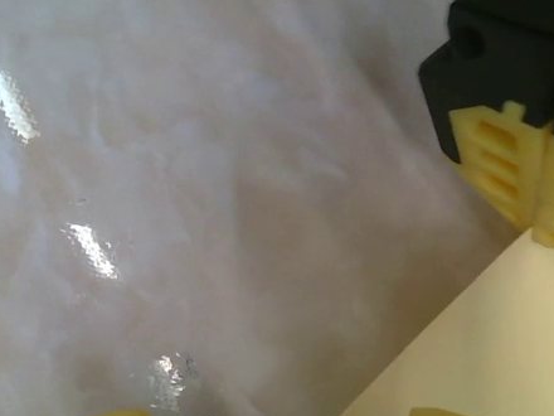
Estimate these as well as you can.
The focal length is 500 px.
Give the depth of the spot at pixel (92, 51) relative to the camera. Give it in millimetres. -> approx. 134 mm
From the viewpoint of this shot, is the sheet at (542, 340) under 100 mm away? Reply YES or NO. -> NO
How far from the camera would you say the spot at pixel (66, 396) is, in millimetres? -> approx. 114 mm
The spot at pixel (369, 109) and the spot at pixel (72, 116): which of them is farther from the lens? -> the spot at pixel (369, 109)
The spot at pixel (369, 109) and the sheet at (542, 340): distance, in millimetres? -> approx. 93 mm
